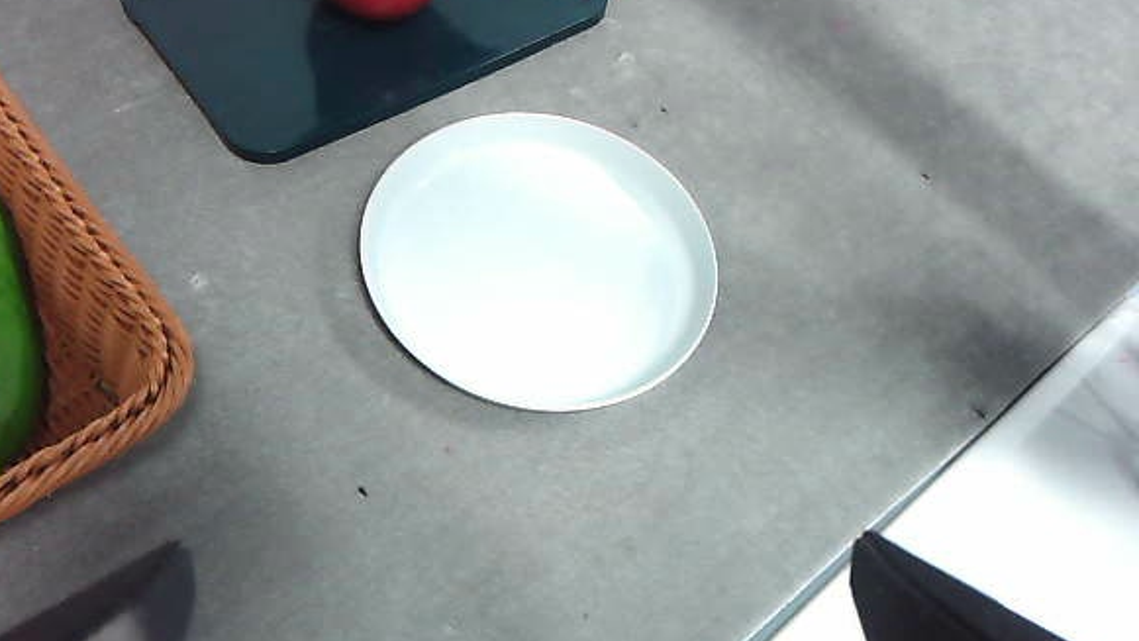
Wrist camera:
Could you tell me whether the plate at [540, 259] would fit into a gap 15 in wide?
yes

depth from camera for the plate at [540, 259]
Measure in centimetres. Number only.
47.2

